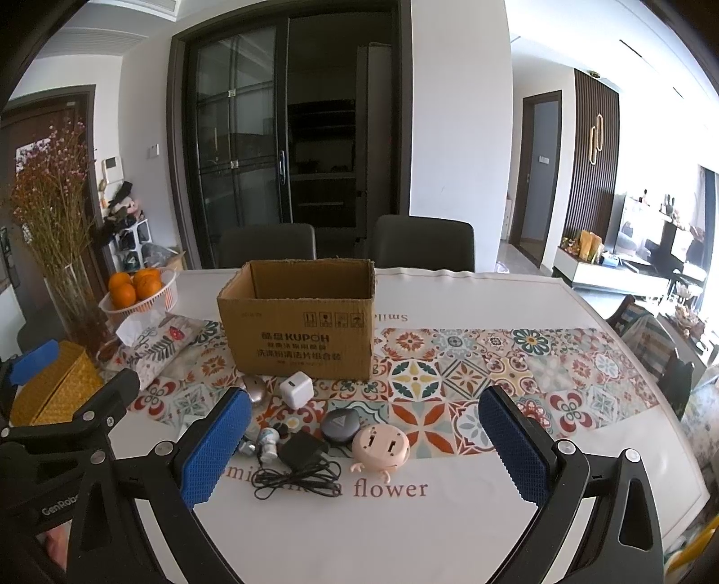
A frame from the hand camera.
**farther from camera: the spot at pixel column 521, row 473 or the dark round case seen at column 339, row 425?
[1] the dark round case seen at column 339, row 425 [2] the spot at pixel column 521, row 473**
1

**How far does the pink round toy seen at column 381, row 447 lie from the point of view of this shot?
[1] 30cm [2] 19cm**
1

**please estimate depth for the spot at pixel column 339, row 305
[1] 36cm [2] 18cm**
1

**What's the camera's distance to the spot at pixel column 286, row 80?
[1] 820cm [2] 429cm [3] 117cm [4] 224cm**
3

